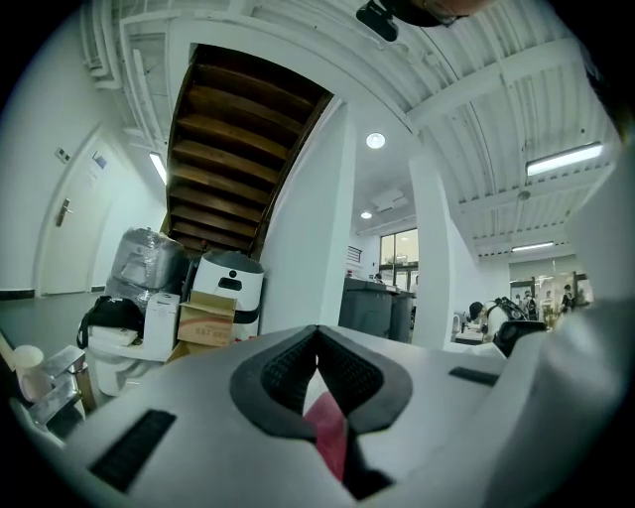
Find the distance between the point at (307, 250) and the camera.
31.4 inches.
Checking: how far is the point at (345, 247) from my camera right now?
25.5 inches.
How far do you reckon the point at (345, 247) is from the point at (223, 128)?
60.8 inches.
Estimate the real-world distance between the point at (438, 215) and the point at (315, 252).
40.8 inches.
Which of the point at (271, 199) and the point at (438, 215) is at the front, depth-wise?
The point at (438, 215).
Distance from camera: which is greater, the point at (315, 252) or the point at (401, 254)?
The point at (401, 254).
